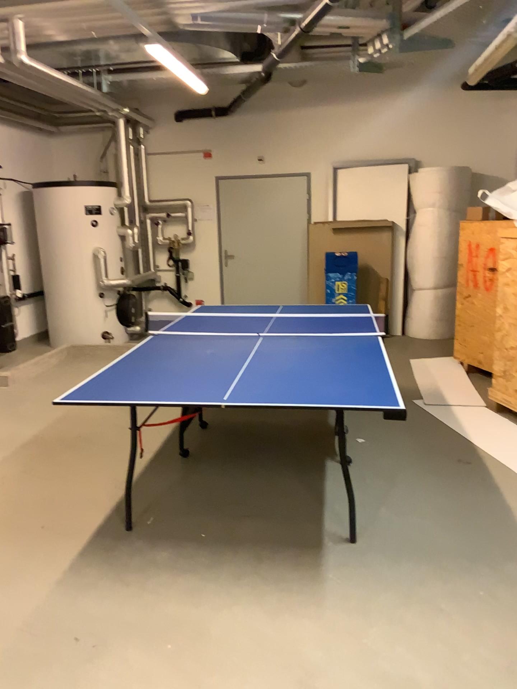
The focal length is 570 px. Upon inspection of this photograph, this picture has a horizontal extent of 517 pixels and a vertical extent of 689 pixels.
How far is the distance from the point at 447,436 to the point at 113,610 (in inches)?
100

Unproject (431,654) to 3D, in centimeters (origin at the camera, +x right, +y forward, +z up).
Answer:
(61, 201, -111)

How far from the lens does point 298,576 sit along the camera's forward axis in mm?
2463

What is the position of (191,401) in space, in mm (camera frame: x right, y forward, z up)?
(-277, 2396, -269)

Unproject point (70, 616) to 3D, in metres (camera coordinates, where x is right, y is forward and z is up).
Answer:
(-0.74, 2.25, -1.10)

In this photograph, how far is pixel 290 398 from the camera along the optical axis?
7.84 ft

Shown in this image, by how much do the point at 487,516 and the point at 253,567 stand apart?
123 cm

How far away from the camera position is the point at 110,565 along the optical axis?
2572 mm

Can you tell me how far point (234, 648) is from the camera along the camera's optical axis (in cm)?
206

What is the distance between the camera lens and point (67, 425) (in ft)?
14.2

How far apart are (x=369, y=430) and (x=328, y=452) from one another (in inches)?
18.6

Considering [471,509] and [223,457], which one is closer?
[471,509]

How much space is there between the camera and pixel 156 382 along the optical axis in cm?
270

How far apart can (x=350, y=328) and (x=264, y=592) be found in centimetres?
182

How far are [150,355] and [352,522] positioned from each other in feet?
4.60

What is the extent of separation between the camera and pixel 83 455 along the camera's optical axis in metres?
3.79

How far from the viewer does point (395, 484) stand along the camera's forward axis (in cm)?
325

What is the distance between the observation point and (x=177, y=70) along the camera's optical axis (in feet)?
15.5

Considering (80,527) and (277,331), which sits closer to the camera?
(80,527)

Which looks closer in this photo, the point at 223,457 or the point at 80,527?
the point at 80,527

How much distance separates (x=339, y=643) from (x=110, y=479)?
5.94 feet
